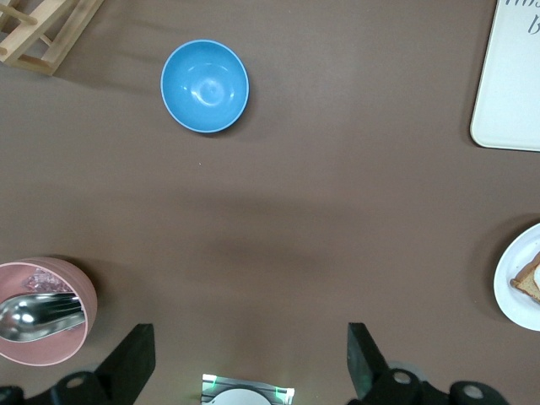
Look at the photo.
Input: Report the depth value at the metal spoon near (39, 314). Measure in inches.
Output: 22.9
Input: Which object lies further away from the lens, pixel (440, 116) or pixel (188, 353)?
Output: pixel (188, 353)
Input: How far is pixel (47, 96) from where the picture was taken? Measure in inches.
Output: 21.8
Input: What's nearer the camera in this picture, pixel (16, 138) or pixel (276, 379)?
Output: pixel (16, 138)
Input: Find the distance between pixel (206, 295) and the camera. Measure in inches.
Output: 24.9
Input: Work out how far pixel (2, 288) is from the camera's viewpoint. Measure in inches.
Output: 23.3
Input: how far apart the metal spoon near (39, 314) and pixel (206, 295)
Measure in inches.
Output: 11.7
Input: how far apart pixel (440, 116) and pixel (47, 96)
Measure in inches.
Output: 26.2
